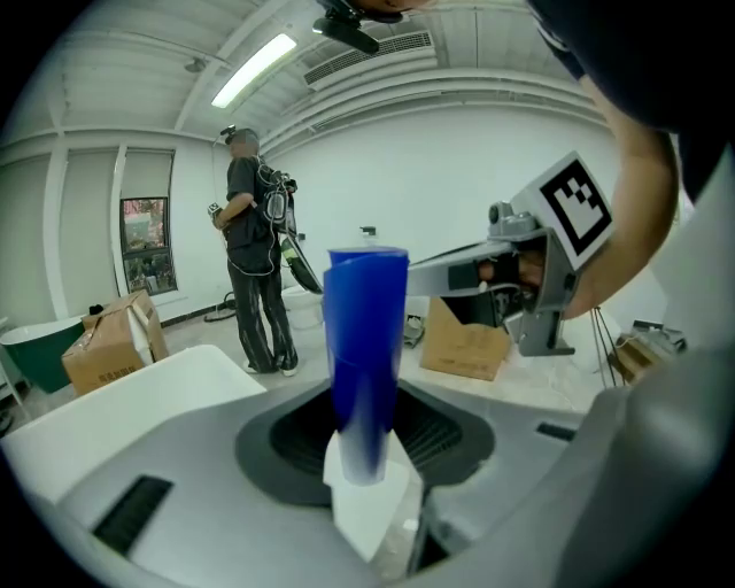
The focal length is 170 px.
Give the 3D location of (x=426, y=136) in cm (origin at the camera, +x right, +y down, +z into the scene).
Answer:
(62.5, -162.7, 139.8)

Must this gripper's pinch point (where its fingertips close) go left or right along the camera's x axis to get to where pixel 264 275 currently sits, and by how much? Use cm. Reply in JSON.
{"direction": "left", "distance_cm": 62.5}

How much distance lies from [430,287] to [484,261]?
0.047 metres

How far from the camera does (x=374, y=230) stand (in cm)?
189.0

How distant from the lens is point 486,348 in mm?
931

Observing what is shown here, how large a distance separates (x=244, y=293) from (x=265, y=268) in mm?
203

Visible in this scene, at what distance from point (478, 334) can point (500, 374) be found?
0.456m

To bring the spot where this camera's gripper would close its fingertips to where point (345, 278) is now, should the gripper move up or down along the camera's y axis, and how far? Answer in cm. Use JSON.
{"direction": "up", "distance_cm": 5.9}

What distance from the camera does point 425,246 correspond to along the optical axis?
67.26 inches

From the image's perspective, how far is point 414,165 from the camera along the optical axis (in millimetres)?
1545

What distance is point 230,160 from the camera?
1933mm

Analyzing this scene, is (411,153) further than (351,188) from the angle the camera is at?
No

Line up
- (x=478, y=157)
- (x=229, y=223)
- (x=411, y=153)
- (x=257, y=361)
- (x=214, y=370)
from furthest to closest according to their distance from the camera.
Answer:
(x=411, y=153)
(x=478, y=157)
(x=257, y=361)
(x=229, y=223)
(x=214, y=370)

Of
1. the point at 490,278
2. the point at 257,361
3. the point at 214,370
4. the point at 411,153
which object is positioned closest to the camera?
the point at 490,278

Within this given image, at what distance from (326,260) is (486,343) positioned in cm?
199.4

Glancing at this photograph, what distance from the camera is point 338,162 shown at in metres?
1.869

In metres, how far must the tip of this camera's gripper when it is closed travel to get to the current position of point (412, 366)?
1.236

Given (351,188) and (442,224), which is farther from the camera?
(351,188)

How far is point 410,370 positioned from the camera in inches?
45.67

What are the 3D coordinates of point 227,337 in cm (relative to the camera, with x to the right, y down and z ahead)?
(-145.7, 48.3, 150.1)

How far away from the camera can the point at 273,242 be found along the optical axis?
36.89 inches

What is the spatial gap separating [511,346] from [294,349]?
5.325 ft

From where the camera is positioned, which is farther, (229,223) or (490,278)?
(229,223)

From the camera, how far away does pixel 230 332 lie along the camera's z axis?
5.209 feet

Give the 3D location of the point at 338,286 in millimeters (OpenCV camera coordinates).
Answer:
(-12, -2, 73)

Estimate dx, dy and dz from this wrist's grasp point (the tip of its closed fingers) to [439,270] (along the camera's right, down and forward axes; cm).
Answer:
(4.9, -7.0, 1.9)

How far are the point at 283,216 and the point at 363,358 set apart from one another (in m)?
1.008
